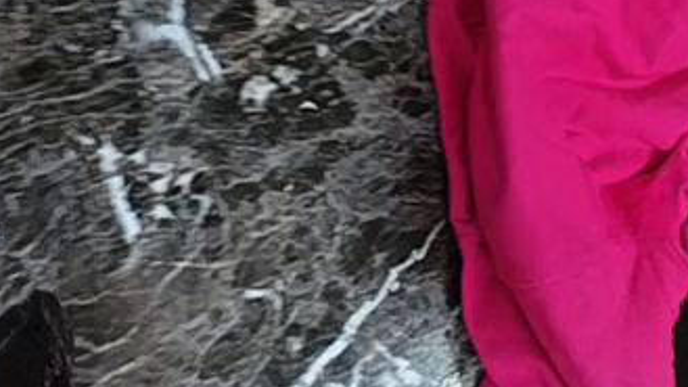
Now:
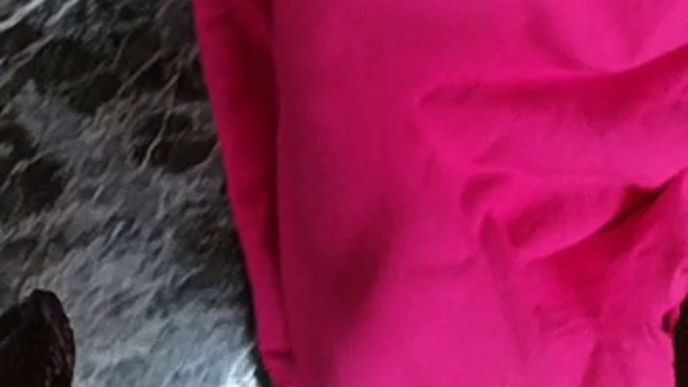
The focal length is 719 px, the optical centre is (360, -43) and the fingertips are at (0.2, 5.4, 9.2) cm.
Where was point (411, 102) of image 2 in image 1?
[539, 75]
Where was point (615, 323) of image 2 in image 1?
[649, 236]
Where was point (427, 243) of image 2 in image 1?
[544, 144]
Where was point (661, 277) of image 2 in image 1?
[673, 196]
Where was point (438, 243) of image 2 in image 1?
[549, 147]
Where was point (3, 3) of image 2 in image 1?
[331, 19]
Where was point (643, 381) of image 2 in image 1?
[668, 278]
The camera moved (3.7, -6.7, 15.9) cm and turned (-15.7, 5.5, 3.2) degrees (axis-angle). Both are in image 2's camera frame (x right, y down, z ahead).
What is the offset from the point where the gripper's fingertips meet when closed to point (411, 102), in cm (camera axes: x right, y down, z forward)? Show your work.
Same point in image 1: (539, 75)
Lens distortion: small
Corrected for the turn = (539, 75) rotated by (15.7, -5.5, -3.2) degrees = (467, -132)
Parallax in y = -132 - 102 = -234 px
Pixels from centre = -132 - (-43) = -89 px
Depth = (focal length × move down - pixels from centre × move ahead) / parallax = (719 × (-6.7) - (-89) × 15.9) / (-234) = (-4817.3 - (-1415.1)) / (-234) = -3402.2 / (-234) = 14.5 cm
Right of the camera = (x - centre x) × depth / focal length = (411 - 360) × 14.5 / 719 = 1.0 cm
Down from the camera = (y - centre y) × depth / focal length = (102 - (-43)) × 14.5 / 719 = 2.9 cm
Offset = (right, down, depth) - fingertips = (1.0, 2.9, 14.5) - (0.2, 5.4, 9.2) = (0.8, -2.5, 5.3) cm
Would the fingertips close on that exact spot? no
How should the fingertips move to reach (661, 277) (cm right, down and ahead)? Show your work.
Same point in image 1: (673, 196)
Lens distortion: noticeable, but triangulation still works here
Corrected for the turn = (673, 196) rotated by (15.7, -5.5, -3.2) degrees = (588, -28)
Parallax in y = -28 - 277 = -305 px
Pixels from centre = -28 - (-43) = 15 px
Depth = (focal length × move down - pixels from centre × move ahead) / parallax = (719 × (-6.7) - 15 × 15.9) / (-305) = (-4817.3 - 238.5) / (-305) = -5055.8 / (-305) = 16.6 cm
Right of the camera ≈ 8.0 cm
Down from the camera ≈ 8.5 cm
Offset = (right, down, depth) - fingertips = (8.0, 8.5, 16.6) - (0.2, 5.4, 9.2) = (7.8, 3.1, 7.4) cm
Would the fingertips close on that exact spot? no
